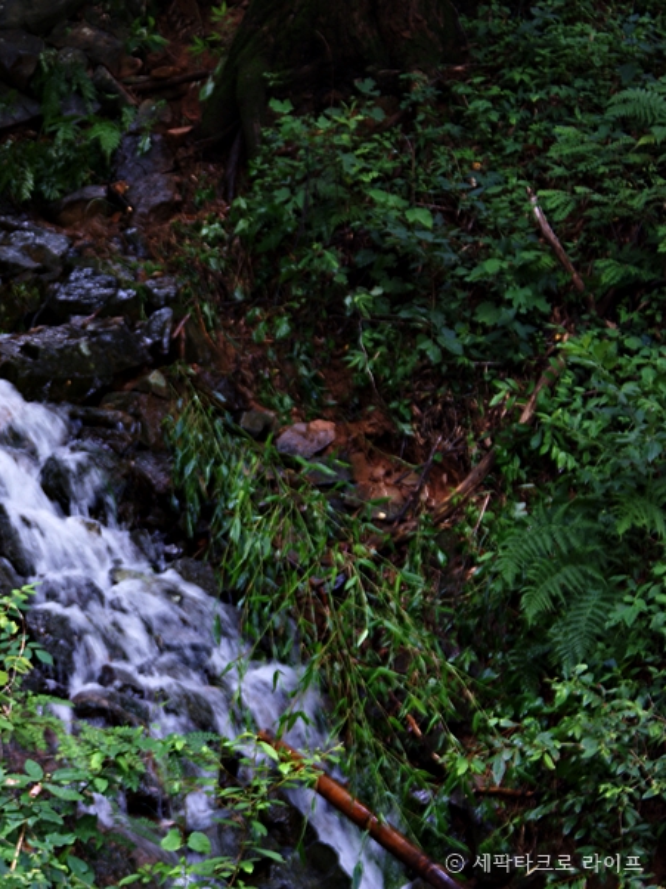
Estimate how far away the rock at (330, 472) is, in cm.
1280.0
